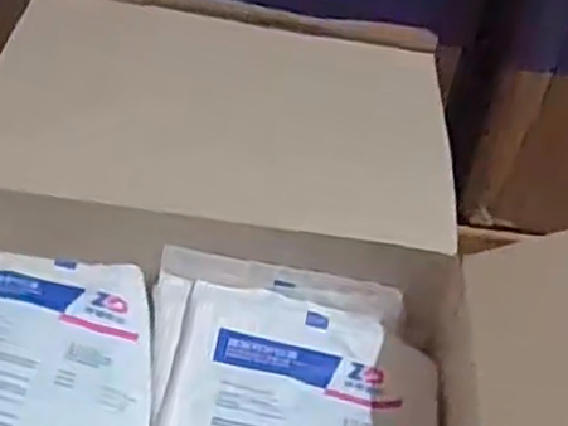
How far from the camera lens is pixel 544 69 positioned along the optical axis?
666 mm

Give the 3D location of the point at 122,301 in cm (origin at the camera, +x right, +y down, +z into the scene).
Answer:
(-8.1, 4.4, 45.5)

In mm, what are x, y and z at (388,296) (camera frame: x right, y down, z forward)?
(54, 44, 486)

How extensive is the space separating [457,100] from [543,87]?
6.1 centimetres

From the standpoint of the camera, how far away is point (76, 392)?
39.9 cm

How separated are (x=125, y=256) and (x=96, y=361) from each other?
0.080 meters

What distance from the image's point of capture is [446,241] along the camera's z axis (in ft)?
1.551

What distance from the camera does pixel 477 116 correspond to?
695 millimetres

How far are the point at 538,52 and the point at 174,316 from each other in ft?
1.137

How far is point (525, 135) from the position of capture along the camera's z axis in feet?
2.272

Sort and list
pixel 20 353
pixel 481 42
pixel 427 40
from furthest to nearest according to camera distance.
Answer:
pixel 481 42
pixel 427 40
pixel 20 353

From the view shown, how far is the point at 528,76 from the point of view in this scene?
671 mm

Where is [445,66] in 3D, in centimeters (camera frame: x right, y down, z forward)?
(11.9, -10.8, 70.1)

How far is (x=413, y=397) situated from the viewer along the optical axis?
0.453m

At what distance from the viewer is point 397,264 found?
1.581 feet

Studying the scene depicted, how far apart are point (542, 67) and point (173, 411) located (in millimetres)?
392

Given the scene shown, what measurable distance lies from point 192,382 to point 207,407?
16mm

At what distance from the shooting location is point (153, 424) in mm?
402

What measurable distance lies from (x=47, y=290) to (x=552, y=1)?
0.395 metres

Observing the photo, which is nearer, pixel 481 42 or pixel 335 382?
pixel 335 382

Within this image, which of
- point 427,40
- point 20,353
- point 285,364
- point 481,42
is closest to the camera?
point 20,353

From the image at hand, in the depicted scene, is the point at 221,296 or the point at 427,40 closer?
the point at 221,296

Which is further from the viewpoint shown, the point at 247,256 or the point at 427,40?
the point at 427,40
